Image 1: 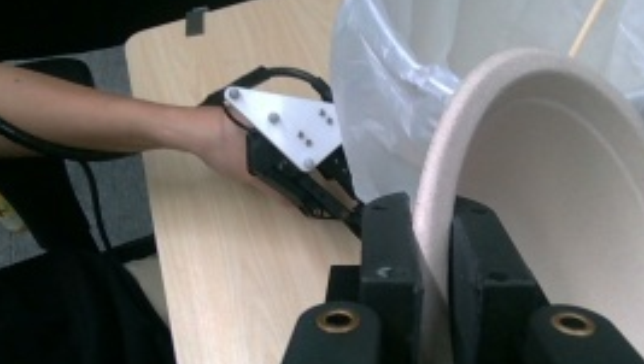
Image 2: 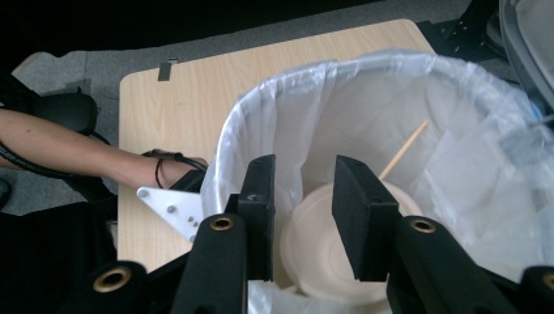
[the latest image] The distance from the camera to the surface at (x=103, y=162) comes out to 34.2 cm.
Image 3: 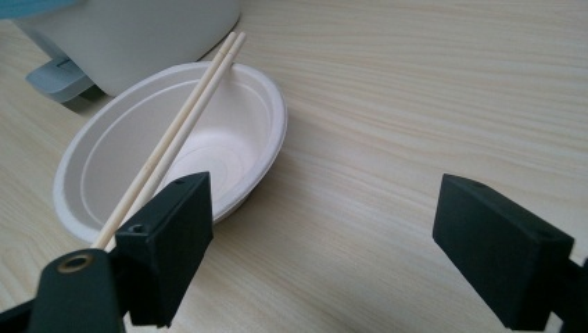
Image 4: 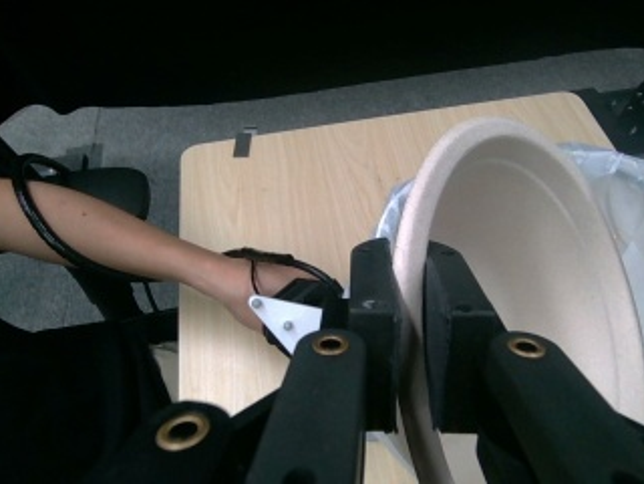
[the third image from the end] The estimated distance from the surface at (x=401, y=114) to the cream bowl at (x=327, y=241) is 14.4 cm.
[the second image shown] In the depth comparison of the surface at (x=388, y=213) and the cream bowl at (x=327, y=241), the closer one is the surface at (x=388, y=213).
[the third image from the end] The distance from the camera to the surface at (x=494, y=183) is 19.7 cm.
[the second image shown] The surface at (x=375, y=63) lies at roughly 21.5 cm from the camera.
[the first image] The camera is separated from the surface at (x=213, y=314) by 43.3 cm.
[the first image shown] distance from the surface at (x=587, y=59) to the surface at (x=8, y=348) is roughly 50.7 cm
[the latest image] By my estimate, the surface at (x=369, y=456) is 40.7 cm from the camera.
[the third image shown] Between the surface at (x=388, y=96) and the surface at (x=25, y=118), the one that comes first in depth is the surface at (x=388, y=96).
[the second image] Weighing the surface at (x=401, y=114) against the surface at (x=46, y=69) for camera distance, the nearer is the surface at (x=401, y=114).
